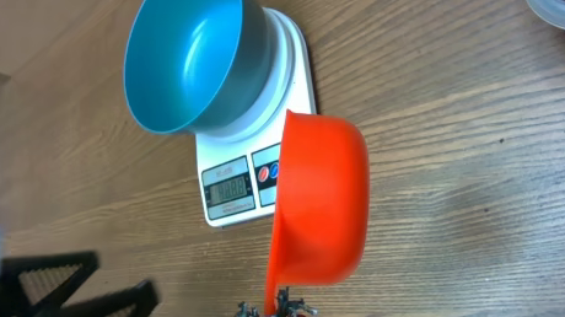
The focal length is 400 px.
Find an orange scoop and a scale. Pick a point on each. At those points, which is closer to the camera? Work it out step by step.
Orange scoop: at (319, 226), depth: about 10.6 cm
Scale: at (238, 150), depth: about 40.9 cm
Depths: 10.6 < 40.9
Closer to the camera: orange scoop
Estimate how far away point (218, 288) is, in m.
0.433
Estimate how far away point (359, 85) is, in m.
0.361
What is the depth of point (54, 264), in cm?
31.6
